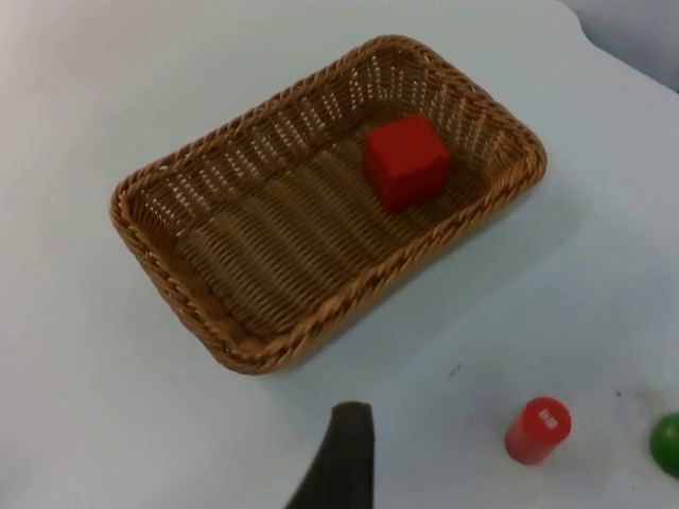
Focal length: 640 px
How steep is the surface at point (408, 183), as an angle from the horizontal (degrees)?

87

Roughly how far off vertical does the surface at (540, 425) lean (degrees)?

84

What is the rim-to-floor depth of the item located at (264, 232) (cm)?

5.5

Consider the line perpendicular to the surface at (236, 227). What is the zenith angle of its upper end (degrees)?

1

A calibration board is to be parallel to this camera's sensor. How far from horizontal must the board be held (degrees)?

32

